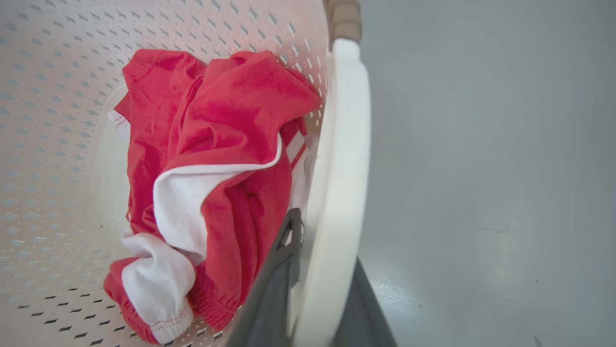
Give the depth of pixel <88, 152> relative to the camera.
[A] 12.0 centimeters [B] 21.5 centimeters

[B] 21.5 centimeters

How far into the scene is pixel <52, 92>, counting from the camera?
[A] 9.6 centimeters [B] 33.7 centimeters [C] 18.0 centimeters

[C] 18.0 centimeters

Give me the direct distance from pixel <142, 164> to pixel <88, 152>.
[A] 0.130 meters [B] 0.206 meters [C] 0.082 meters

[C] 0.082 meters

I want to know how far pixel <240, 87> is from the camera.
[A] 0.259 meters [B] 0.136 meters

[B] 0.136 meters

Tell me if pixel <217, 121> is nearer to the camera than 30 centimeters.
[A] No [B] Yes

[B] Yes

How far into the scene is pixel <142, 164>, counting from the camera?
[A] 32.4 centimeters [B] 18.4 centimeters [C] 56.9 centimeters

[B] 18.4 centimeters

